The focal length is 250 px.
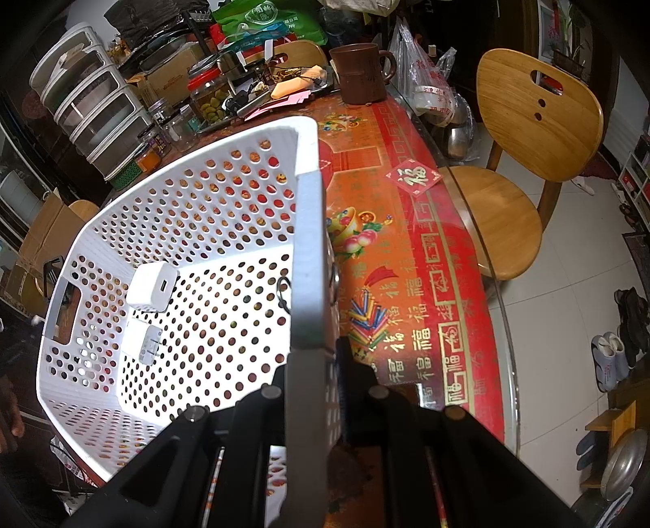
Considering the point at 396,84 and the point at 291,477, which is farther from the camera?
the point at 396,84

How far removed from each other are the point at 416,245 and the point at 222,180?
17.2 cm

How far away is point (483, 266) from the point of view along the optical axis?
7.25 inches

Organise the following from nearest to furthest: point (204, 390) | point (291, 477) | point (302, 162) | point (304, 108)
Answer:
1. point (291, 477)
2. point (302, 162)
3. point (204, 390)
4. point (304, 108)

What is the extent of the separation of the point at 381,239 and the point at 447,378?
135 mm

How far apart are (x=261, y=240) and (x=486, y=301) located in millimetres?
204

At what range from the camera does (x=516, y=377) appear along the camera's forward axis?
137mm

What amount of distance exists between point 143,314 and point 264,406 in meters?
0.267

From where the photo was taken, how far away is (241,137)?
13.7 cm

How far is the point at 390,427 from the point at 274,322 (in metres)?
0.149

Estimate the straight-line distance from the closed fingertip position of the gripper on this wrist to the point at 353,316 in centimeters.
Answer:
7.2

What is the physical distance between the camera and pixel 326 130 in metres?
0.347

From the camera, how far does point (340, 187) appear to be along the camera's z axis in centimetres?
27.2

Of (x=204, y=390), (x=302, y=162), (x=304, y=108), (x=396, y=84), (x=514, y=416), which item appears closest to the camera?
(x=302, y=162)

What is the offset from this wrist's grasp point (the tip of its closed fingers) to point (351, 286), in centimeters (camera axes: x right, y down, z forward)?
(2.4, -2.9, 8.1)

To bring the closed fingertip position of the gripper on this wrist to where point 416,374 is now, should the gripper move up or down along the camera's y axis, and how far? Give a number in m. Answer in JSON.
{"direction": "down", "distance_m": 0.034}

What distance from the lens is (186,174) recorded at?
15.9cm

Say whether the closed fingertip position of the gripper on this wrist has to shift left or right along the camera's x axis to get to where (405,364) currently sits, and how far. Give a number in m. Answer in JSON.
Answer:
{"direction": "right", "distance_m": 0.060}

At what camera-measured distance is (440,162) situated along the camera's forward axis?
25.7 centimetres

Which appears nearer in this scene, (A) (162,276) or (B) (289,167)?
(B) (289,167)

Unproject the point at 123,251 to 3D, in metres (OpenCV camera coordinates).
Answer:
(-0.239, -0.032, 0.230)

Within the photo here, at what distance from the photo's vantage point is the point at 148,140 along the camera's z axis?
0.473 metres

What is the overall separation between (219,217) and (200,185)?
1.40 inches

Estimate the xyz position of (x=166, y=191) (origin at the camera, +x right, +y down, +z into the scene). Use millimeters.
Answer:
(-132, -74, 173)

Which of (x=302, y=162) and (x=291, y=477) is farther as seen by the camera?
(x=302, y=162)

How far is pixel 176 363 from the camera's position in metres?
0.202

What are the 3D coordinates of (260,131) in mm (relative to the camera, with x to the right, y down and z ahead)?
(-39, -92, 134)
